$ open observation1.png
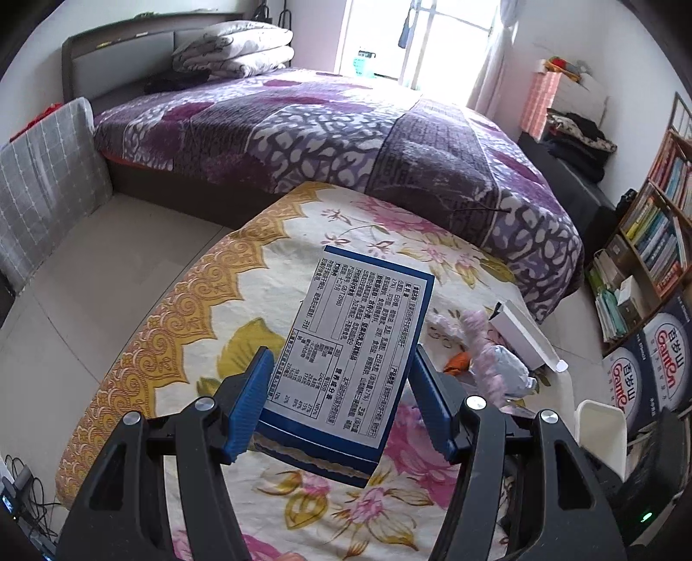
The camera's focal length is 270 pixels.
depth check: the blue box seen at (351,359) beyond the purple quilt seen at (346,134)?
No.
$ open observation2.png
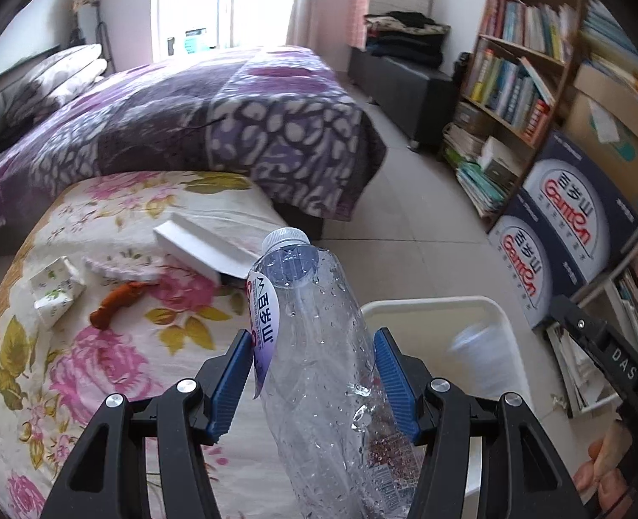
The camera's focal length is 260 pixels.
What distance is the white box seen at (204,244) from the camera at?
Approximately 26 cm.
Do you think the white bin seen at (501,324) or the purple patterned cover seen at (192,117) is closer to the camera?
The white bin.
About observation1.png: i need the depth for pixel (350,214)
Approximately 45 cm.
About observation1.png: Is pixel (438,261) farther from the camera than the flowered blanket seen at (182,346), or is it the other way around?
Pixel (438,261).
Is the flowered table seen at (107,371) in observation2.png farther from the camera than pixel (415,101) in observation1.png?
No.
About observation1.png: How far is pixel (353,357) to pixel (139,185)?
Approximately 109 cm.
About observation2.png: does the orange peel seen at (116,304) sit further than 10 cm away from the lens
Yes.
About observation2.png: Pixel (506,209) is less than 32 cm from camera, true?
No.
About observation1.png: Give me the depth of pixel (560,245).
Approximately 44 cm.
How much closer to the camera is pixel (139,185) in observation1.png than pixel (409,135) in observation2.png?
34 cm.
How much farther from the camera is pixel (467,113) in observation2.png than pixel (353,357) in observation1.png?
71 cm.
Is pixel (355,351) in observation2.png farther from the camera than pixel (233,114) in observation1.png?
No.
